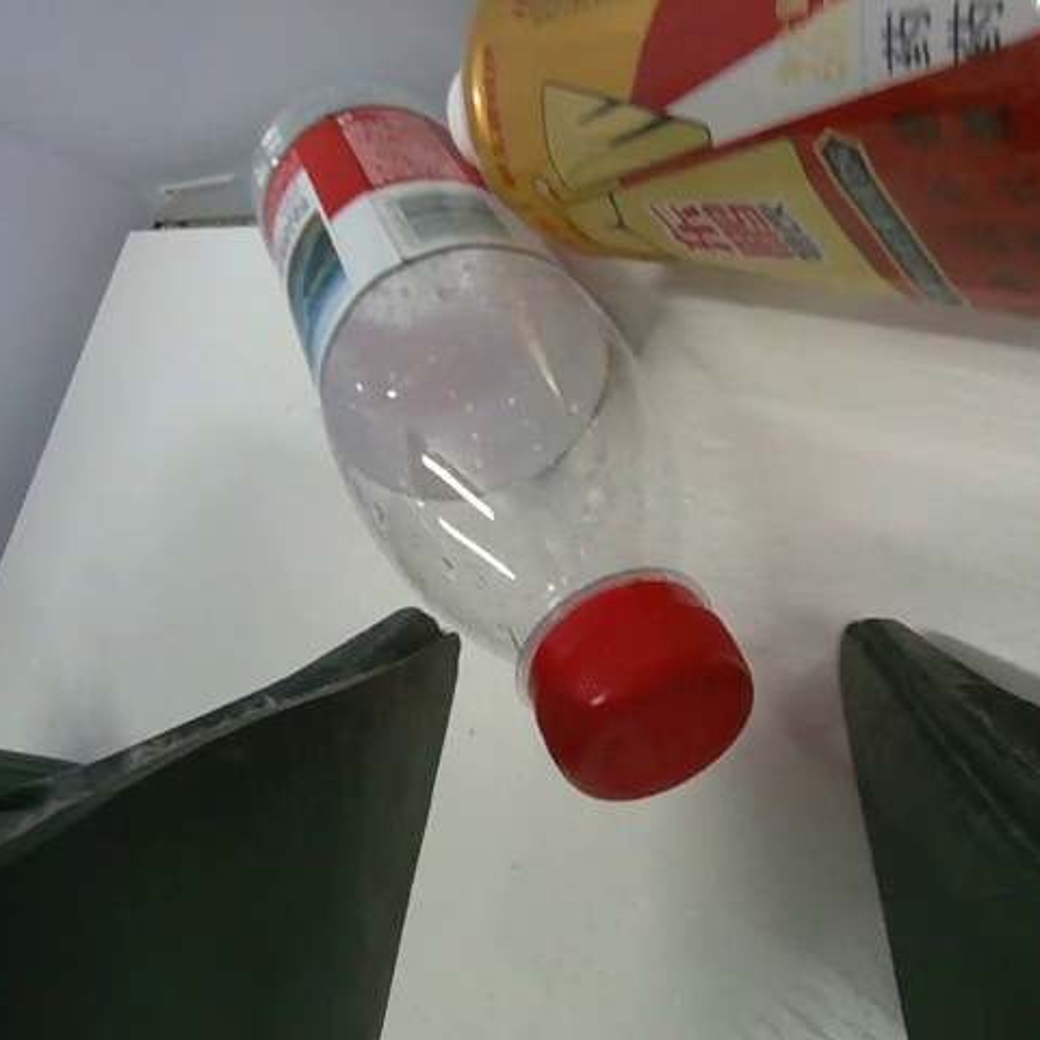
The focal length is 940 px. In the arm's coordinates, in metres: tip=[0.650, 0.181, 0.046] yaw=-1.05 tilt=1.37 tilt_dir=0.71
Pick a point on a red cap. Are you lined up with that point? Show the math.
Red cap: pixel (638, 672)
Spot straight below the gripper: (644, 631)
Offset right in the image ≈ 0.023 m
Offset up in the image ≈ -0.016 m
Image right, in the arm's axes = (cos(yaw), sin(yaw)) = (cos(-1.05), sin(-1.05)) = (0.498, -0.867)
Image up, in the arm's axes = (-sin(yaw), cos(yaw)) = (0.867, 0.498)
Move = offset right × image right + offset up × image up = 0.023 × (0.498, -0.867) + (-0.016) × (0.867, 0.498) = (-0.002, -0.028) m
Target = tip + move = (0.650, 0.181) + (-0.002, -0.028) = (0.648, 0.153) m
Distance to move = √((-0.002)² + (-0.028)²) = 0.028 m
Lined up (within 0.02 m)? 0.028 ≥ 0.02, so no
